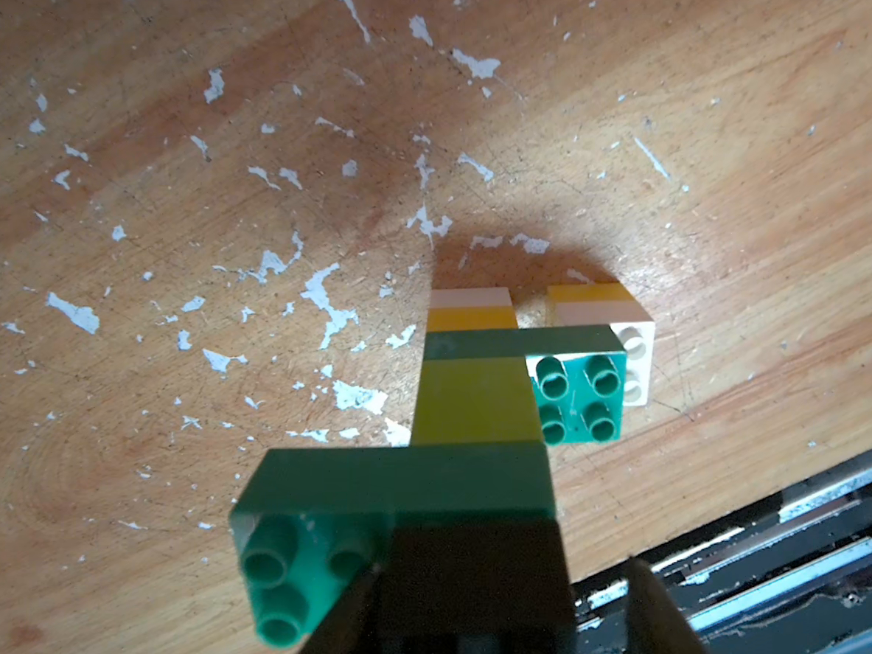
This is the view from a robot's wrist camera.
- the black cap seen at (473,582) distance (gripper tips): 1.8 centimeters.
